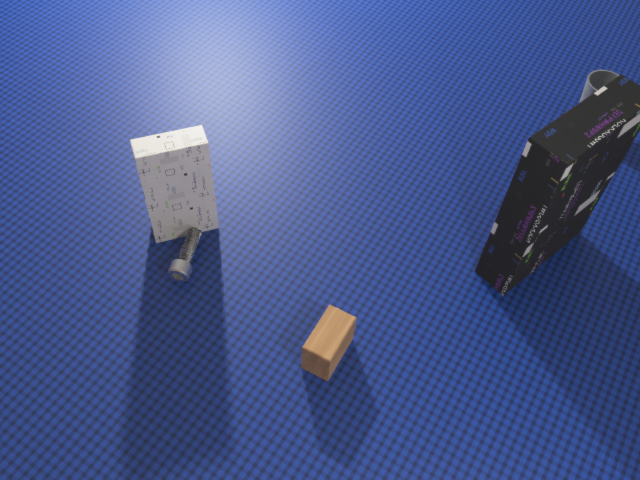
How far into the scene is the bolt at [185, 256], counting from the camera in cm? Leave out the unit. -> 94.7
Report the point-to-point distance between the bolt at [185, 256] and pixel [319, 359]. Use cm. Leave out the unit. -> 25.7
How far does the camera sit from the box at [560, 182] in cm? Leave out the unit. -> 76.8
